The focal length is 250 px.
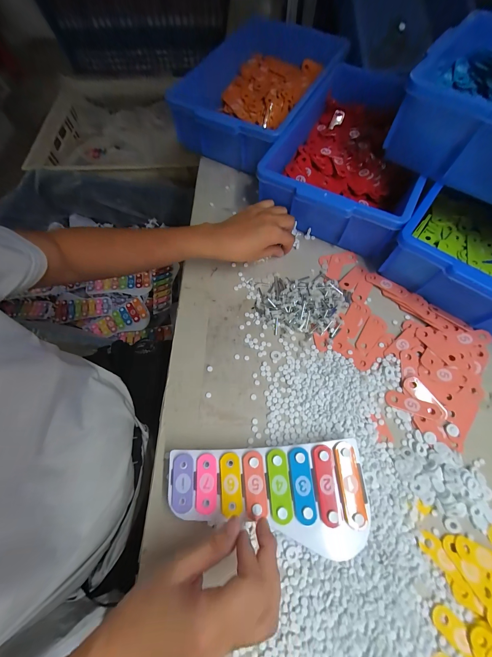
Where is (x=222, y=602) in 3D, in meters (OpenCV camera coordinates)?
(-0.017, 0.198, 0.178)

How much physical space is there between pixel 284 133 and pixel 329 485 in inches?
21.25

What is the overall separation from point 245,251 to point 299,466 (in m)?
0.300

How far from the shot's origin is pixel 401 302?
0.401 m

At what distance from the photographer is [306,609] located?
0.265 m

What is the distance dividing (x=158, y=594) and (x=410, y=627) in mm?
268

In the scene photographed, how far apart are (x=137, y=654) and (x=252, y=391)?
24.9 cm

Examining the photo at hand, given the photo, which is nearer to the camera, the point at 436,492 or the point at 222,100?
the point at 436,492

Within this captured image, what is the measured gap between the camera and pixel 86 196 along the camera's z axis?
917mm

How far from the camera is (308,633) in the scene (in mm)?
258

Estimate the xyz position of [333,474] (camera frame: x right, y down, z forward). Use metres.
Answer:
(0.103, 0.170, 0.288)

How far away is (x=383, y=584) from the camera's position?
0.268m

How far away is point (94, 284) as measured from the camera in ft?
2.896

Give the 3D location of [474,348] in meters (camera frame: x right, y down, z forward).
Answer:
(0.340, 0.030, 0.366)

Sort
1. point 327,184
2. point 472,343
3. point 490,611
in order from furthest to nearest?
point 327,184
point 472,343
point 490,611

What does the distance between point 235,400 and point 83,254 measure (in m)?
0.306

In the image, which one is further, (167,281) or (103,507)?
(167,281)

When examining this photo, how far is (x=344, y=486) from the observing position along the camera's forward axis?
28.2cm

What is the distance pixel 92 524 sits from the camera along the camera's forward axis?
11.06 inches

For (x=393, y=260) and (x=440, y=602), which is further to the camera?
(x=393, y=260)

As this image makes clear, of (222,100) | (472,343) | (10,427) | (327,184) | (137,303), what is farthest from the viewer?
(137,303)

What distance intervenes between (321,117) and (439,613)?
30.39 inches

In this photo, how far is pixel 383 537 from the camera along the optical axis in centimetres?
28.5
